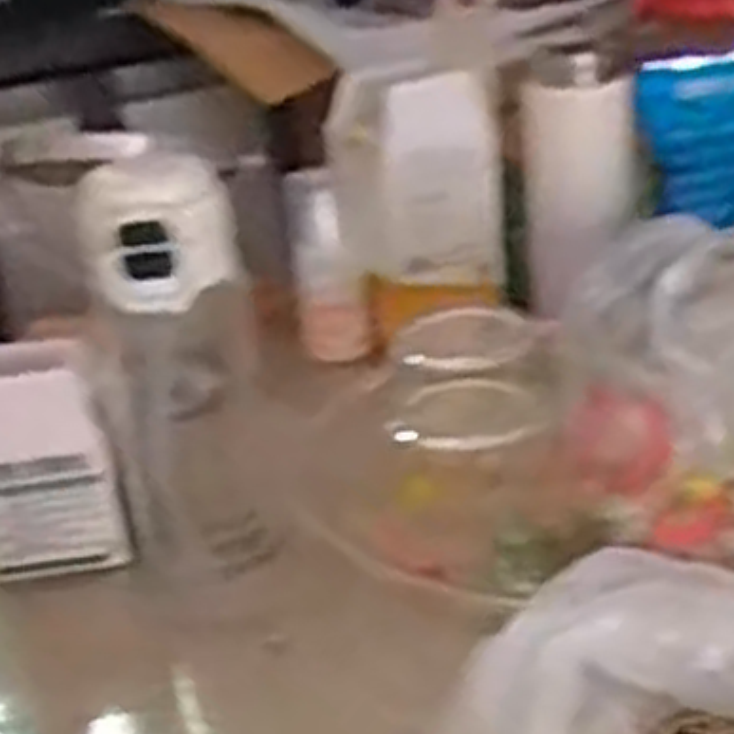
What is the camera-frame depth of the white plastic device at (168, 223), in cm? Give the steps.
Edge pixels: (76, 230), (235, 230)
Real size across the view ~ 7.1 cm
Size in pixels = 235 - 76 = 159 px
Focal length ~ 1410 px
Distance = focal length * real size / size in pixels = 1410 * 7.1 / 159 = 63.0 cm
